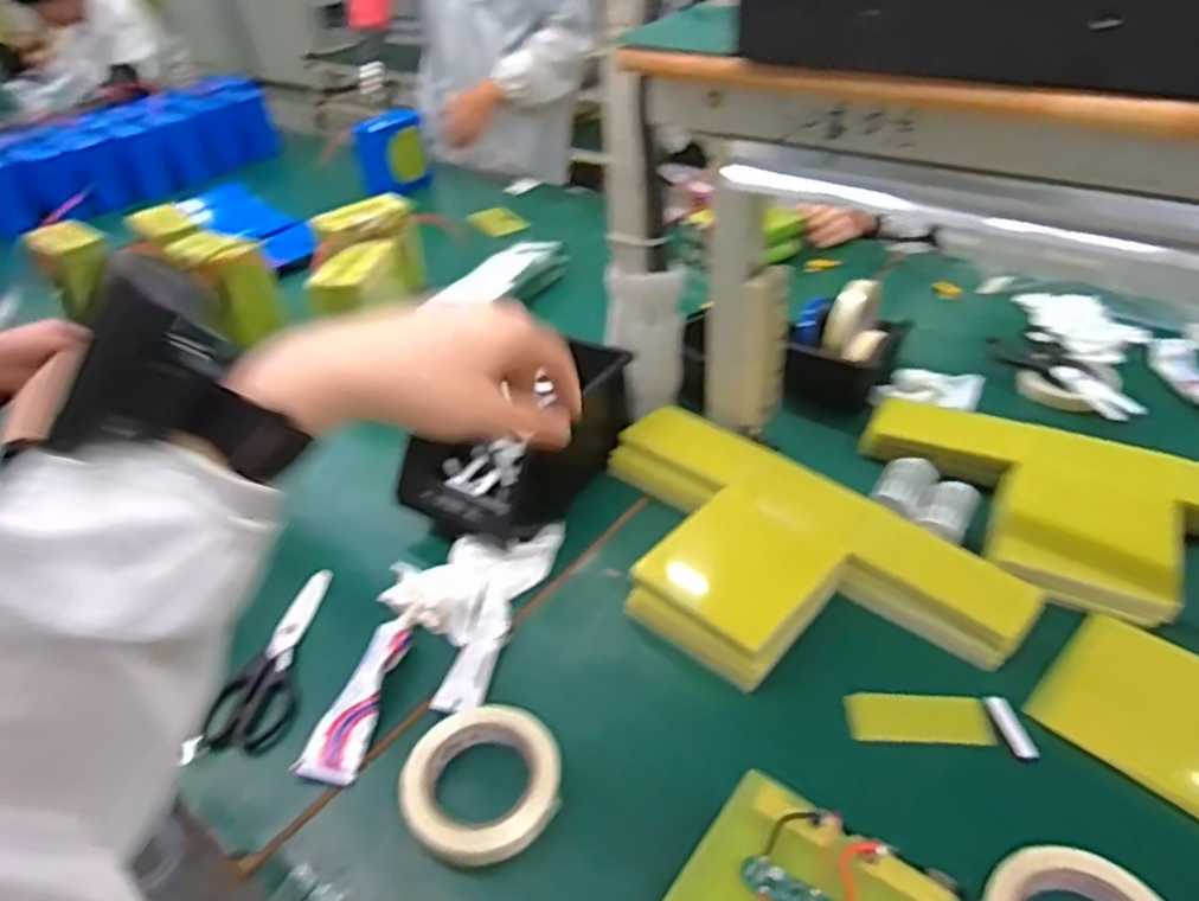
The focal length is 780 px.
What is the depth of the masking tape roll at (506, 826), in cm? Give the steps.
Endpoints: (397, 787), (560, 787)
Real size ≈ 12.2 cm
Size in pixels = 560 − 397 = 163 px
Distance from the camera = focal length × real size / size in pixels = 780 × 12.2 / 163 = 58.4 cm
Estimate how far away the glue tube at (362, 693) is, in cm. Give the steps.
Endpoints: (411, 621), (315, 781)
Real size ≈ 15.7 cm
Size in pixels = √((411 − 315)² + (781 − 621)²) = 187 px
Distance from the camera = focal length × real size / size in pixels = 780 × 15.7 / 187 = 65.5 cm
